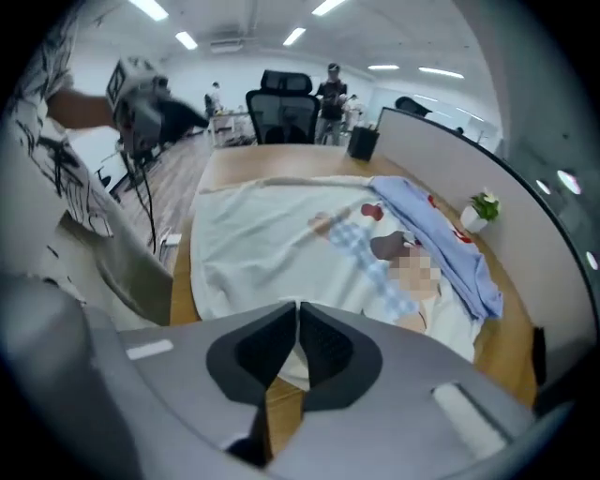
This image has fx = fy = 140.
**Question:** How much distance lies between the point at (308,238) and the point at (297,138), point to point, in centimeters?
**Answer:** Close to 97.2 cm.

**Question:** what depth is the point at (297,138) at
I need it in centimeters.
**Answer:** Close to 89.6 cm.

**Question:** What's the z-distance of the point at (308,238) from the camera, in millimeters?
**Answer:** Approximately 213 mm.

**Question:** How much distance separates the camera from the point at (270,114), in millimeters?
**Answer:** Somewhere near 741 mm.

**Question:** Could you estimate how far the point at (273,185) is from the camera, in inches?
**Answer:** About 12.1 in from the camera.

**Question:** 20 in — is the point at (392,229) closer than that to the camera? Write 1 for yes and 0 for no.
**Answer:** 1

